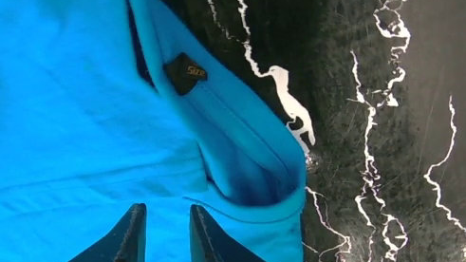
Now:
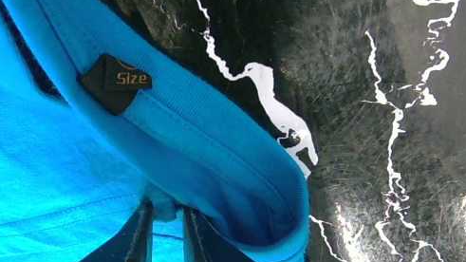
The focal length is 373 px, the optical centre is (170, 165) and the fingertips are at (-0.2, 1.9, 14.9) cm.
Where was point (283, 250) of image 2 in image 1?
[283, 210]
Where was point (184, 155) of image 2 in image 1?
[221, 131]
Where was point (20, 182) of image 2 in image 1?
[99, 143]
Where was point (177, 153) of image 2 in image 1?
[216, 128]
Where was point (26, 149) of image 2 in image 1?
[110, 118]
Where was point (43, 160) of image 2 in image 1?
[120, 128]
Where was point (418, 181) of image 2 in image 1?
[386, 164]
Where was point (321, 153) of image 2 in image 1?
[317, 136]
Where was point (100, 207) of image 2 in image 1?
[153, 169]
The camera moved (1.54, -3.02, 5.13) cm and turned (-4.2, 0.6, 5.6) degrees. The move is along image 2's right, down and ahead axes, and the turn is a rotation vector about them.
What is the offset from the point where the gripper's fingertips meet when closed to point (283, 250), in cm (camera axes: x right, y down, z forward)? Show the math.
In image 1: (283, 210)
Lens distortion: small
Corrected for the turn = (283, 210) rotated by (4.2, -0.6, -5.6) degrees = (281, 171)
Shift in y = 171 - 250 = -79 px
Pixels from centre = 171 - 165 = 6 px
Depth = (focal length * move down - pixels from centre * move ahead) / shift = (373 * (-3.02) - 6 * 5.13) / (-79) = (-1126.46 - 30.78) / (-79) = -1157.24 / (-79) = 14.6 cm
Right of the camera = (x - centre x) * depth / focal length = (283 - 170) * 14.6 / 373 = 4.4 cm
Down from the camera = (y - centre y) * depth / focal length = (250 - 165) * 14.6 / 373 = 3.3 cm
Offset = (right, down, depth) - fingertips = (4.4, 3.3, 14.6) - (-0.2, 1.9, 14.9) = (4.6, 1.4, -0.3) cm
Is that point where the fingertips would close? maybe
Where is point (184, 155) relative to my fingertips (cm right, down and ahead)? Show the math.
In image 1: (221, 131)
Lens distortion: small
Corrected for the turn = (221, 131) rotated by (4.2, -0.6, -5.6) degrees = (213, 99)
Shift in y = 99 - 155 = -56 px
Pixels from centre = 99 - 165 = -66 px
Depth = (focal length * move down - pixels from centre * move ahead) / shift = (373 * (-3.02) - (-66) * 5.13) / (-56) = (-1126.46 - (-338.58)) / (-56) = -787.88 / (-56) = 14.1 cm
Right of the camera = (x - centre x) * depth / focal length = (184 - 170) * 14.1 / 373 = 0.5 cm
Down from the camera = (y - centre y) * depth / focal length = (155 - 165) * 14.1 / 373 = -0.4 cm
Offset = (right, down, depth) - fingertips = (0.5, -0.4, 14.1) - (-0.2, 1.9, 14.9) = (0.7, -2.3, -0.8) cm
Is that point where the fingertips would close? no
